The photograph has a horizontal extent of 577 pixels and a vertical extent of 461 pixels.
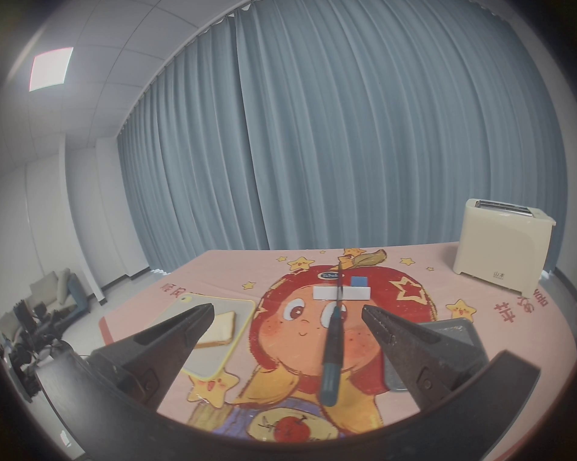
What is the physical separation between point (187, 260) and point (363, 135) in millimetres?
2218

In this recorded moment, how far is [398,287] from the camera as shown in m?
0.286

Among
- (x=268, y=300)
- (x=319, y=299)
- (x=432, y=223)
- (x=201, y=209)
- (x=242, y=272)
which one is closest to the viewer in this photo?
(x=319, y=299)

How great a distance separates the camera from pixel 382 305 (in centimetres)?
25.6

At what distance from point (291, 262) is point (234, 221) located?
3.049ft

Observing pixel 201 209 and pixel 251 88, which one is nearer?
pixel 251 88

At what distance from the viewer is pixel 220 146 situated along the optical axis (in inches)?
43.09

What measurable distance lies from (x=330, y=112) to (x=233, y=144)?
716 millimetres

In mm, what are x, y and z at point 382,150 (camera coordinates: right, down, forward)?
(527, -449, 747)

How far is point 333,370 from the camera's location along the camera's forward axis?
12.9cm

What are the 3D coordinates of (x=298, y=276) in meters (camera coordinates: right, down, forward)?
(0.027, 0.125, 0.412)

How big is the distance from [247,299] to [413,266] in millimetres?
425

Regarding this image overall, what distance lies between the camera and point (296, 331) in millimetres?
246

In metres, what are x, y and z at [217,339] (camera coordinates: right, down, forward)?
(-0.129, 0.199, 0.236)

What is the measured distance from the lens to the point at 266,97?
0.871 meters

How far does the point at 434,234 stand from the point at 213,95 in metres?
1.917

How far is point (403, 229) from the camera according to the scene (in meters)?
0.853

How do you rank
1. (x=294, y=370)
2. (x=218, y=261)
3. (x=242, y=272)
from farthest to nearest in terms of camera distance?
(x=218, y=261), (x=242, y=272), (x=294, y=370)

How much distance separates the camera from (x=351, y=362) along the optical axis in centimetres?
17.1

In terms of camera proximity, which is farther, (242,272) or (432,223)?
(432,223)

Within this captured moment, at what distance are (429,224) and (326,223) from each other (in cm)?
67.7

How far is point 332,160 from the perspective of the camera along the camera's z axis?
0.874 metres
